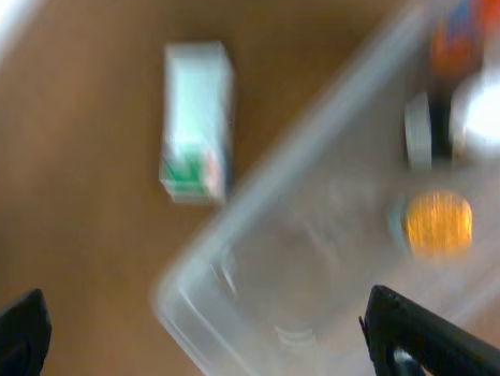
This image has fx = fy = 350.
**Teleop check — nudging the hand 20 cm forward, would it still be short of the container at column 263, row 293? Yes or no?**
no

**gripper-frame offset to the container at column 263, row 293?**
4.9 cm to the right; 15.7 cm down; 16.9 cm forward

